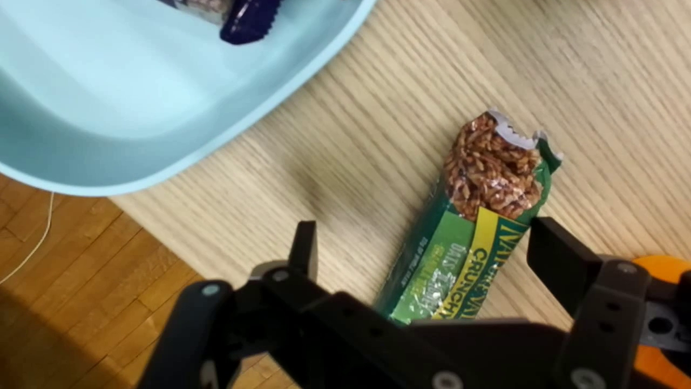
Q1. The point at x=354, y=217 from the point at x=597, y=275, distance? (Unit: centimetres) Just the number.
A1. 10

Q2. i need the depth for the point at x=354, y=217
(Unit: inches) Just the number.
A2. 7

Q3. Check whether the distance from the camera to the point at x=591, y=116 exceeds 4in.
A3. Yep.

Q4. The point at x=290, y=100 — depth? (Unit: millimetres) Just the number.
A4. 168

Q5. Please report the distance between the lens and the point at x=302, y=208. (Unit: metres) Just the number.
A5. 0.18

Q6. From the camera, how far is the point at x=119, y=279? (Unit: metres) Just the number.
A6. 1.12

